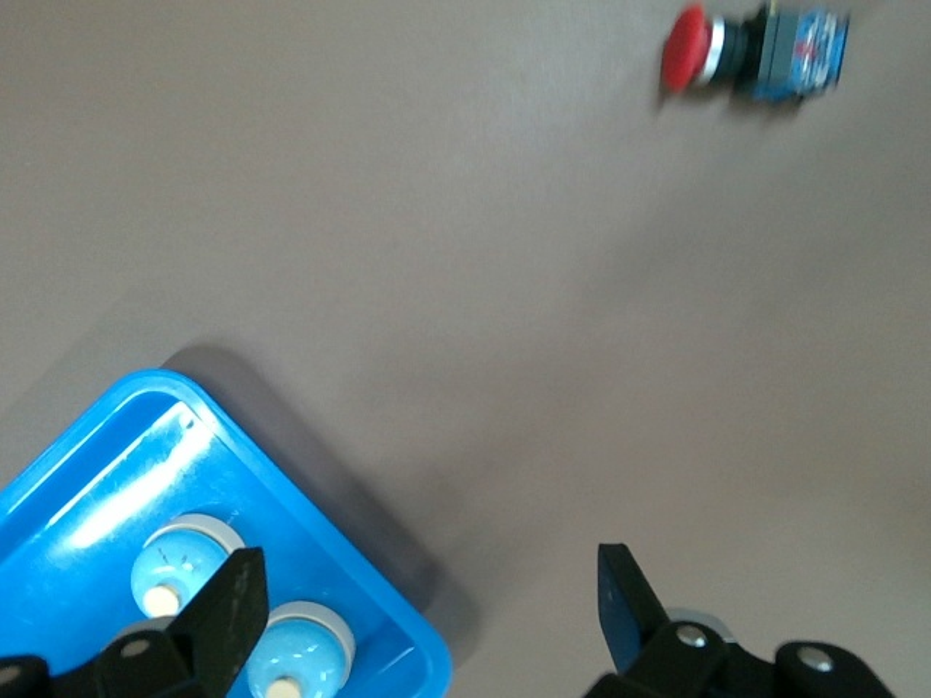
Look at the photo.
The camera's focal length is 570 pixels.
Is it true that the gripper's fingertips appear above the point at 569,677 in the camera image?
Yes.
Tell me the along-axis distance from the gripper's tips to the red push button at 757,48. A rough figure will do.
About 13 centimetres.
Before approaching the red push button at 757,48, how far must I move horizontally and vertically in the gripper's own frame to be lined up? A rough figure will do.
Right 15 centimetres / up 19 centimetres.
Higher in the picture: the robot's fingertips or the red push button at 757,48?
The red push button at 757,48.
